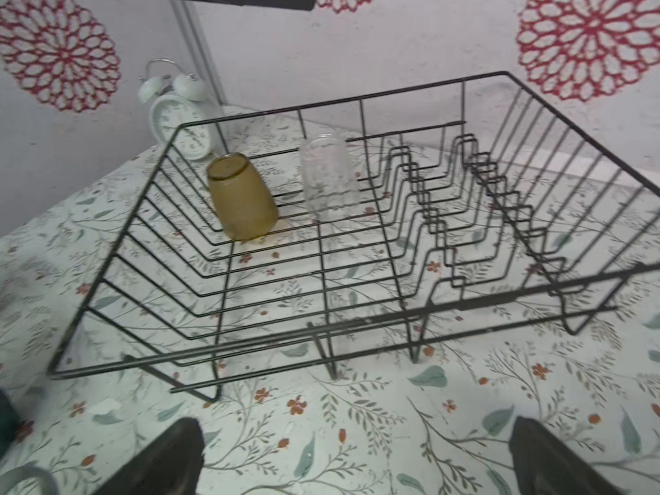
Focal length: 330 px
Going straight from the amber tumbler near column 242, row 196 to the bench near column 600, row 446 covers 398 mm.
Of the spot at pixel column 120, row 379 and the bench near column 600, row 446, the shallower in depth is the bench near column 600, row 446.
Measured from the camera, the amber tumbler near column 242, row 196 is 388 mm away.
